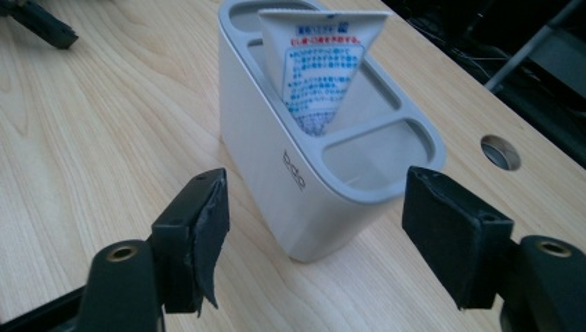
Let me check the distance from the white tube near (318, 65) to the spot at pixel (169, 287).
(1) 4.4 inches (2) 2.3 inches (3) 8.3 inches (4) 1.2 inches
1

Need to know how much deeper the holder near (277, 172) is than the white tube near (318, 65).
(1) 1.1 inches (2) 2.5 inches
1

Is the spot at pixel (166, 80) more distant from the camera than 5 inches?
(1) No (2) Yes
2

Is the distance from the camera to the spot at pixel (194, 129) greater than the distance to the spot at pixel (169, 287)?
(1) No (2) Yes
2

